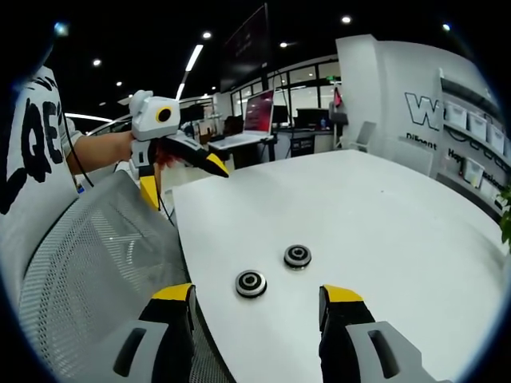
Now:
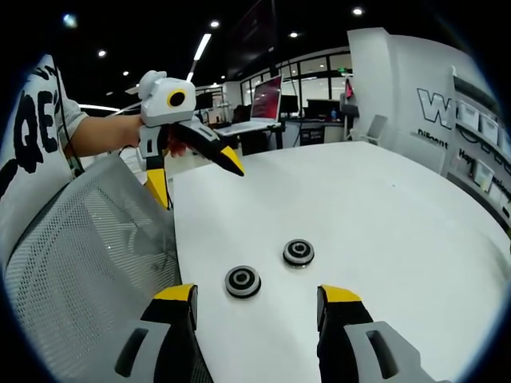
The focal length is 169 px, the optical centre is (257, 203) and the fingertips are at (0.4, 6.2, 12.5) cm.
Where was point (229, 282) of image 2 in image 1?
[239, 284]
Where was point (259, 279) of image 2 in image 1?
[265, 281]
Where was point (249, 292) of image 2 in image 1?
[257, 292]
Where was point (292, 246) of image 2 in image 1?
[292, 251]
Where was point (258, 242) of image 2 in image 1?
[259, 248]
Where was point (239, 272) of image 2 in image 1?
[248, 275]
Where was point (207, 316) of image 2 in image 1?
[219, 315]
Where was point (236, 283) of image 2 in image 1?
[245, 285]
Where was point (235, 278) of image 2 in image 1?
[245, 280]
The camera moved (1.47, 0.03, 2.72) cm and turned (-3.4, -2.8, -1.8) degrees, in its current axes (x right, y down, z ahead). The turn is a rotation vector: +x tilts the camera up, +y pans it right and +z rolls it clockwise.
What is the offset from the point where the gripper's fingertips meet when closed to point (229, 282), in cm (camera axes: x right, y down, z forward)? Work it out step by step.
In image 1: (239, 284)
Lens distortion: small
Without the rotation = (239, 284) rotated by (3.4, 2.8, 1.8) degrees = (245, 271)
Shift in x = 245 - 229 = 16 px
Pixels from centre = 245 - 257 = -12 px
Depth = (focal length * move right - pixels from centre * move ahead) / shift = (169 * 1.47 - (-12) * 2.72) / 16 = (248.43 - (-32.64)) / 16 = 281.07 / 16 = 17.6 cm
Right of the camera ≈ -3.2 cm
Down from the camera ≈ 9.0 cm
Offset = (right, down, depth) - fingertips = (-3.2, 9.0, 17.6) - (0.4, 6.2, 12.5) = (-3.6, 2.8, 5.1) cm
Is that point where the fingertips would close? no
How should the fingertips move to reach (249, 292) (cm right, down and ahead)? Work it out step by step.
In image 1: (257, 292)
Lens distortion: small
Without the rotation = (257, 292) rotated by (3.4, 2.8, 1.8) degrees = (263, 280)
Shift in x = 263 - 249 = 14 px
Pixels from centre = 263 - 257 = 6 px
Depth = (focal length * move right - pixels from centre * move ahead) / shift = (169 * 1.47 - 6 * 2.72) / 14 = (248.43 - 16.32) / 14 = 232.11 / 14 = 16.6 cm
Right of the camera ≈ -0.8 cm
Down from the camera ≈ 9.6 cm
Offset = (right, down, depth) - fingertips = (-0.8, 9.6, 16.6) - (0.4, 6.2, 12.5) = (-1.2, 3.4, 4.1) cm
Is that point where the fingertips would close? no
